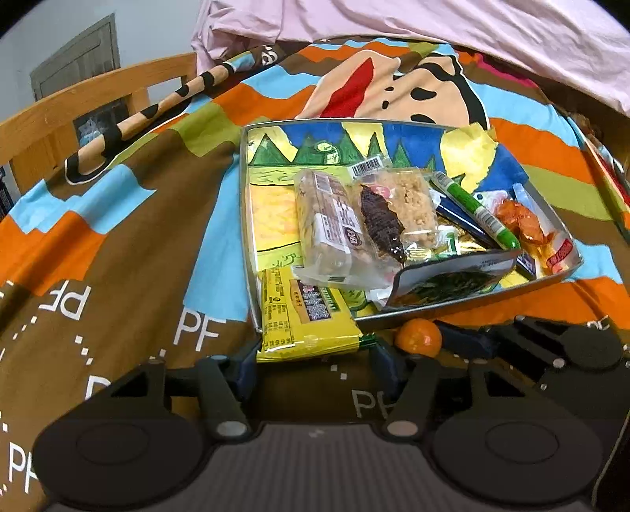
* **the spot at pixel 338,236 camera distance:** 19.0 cm
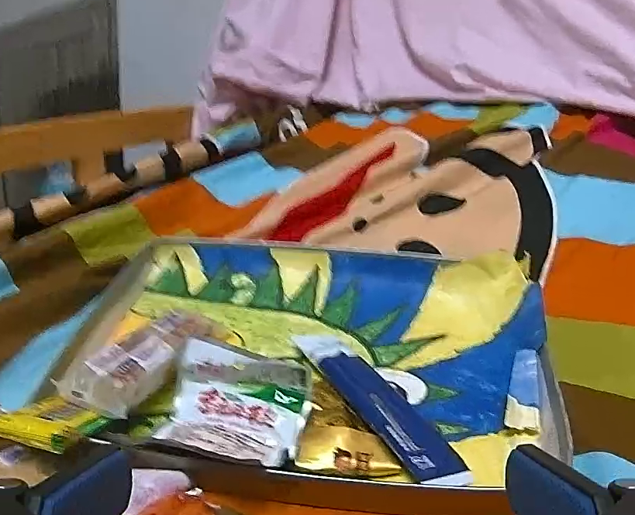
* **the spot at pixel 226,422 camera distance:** 37.3 cm
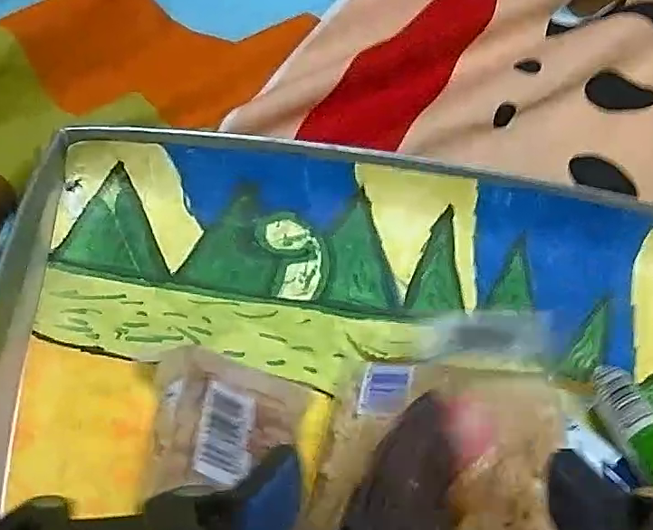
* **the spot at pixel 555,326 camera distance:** 27.1 cm
